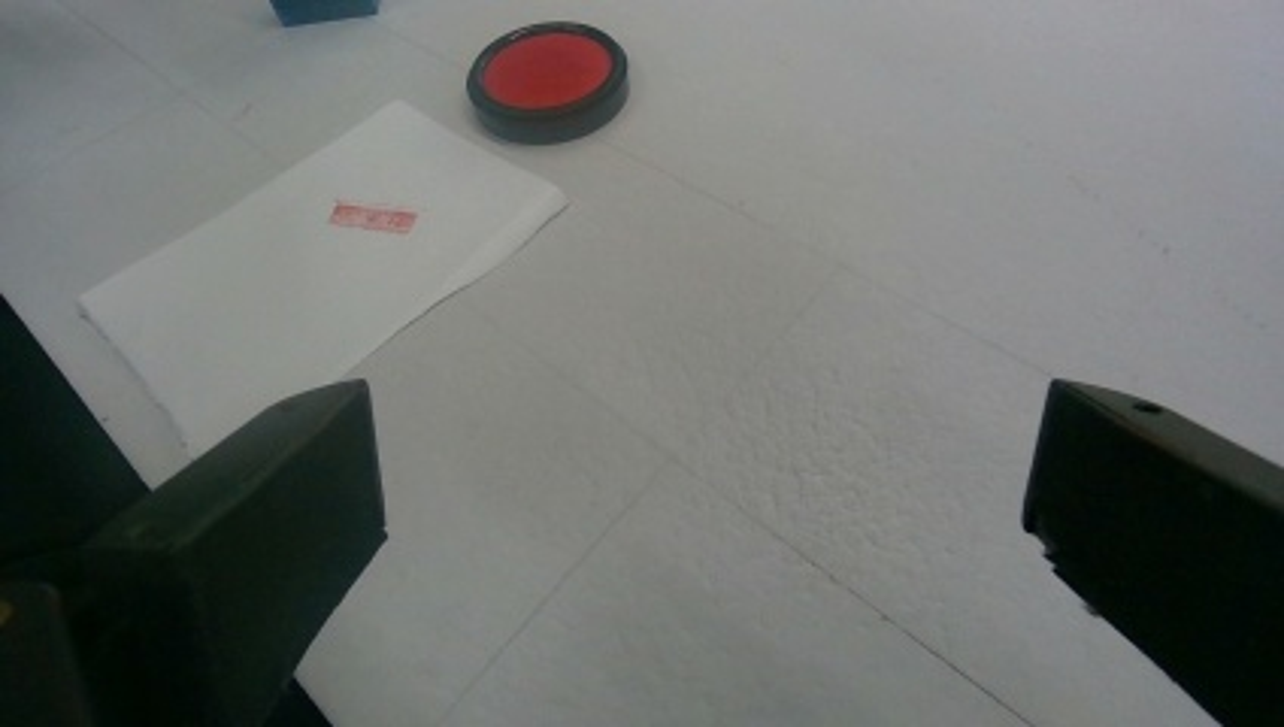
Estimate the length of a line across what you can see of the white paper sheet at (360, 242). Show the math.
Physical size ≈ 15.0 cm
Edges: (144, 377), (499, 157)
Size in pixels = √((499 − 144)² + (377 − 157)²) = 418 px
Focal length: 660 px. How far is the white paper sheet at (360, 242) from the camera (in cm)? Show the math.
Depth = focal length × physical size / size in pixels = 660 × 15.0 / 418 = 23.7 cm
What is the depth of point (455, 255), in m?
0.242
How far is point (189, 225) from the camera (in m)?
0.260
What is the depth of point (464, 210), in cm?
25.3
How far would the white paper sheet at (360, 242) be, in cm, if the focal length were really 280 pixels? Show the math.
Depth = focal length × physical size / size in pixels = 280 × 15.0 / 418 = 10.0 cm
